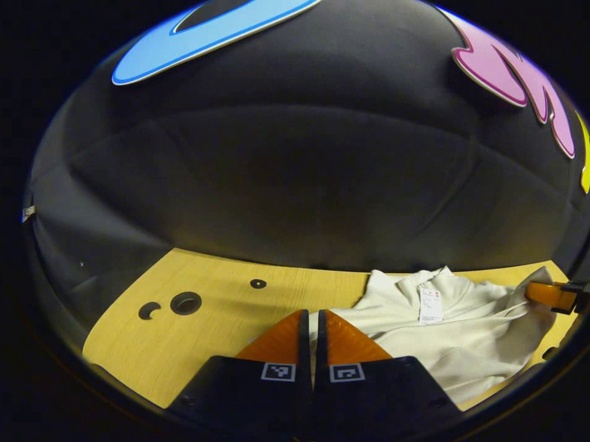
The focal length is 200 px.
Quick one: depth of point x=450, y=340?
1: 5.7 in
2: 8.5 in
1

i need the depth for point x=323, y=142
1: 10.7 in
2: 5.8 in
2

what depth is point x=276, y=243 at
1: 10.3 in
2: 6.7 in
1

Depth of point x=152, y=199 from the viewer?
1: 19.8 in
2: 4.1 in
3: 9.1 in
3

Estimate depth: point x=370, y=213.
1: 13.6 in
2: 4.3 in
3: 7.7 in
3

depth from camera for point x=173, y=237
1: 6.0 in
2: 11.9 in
2

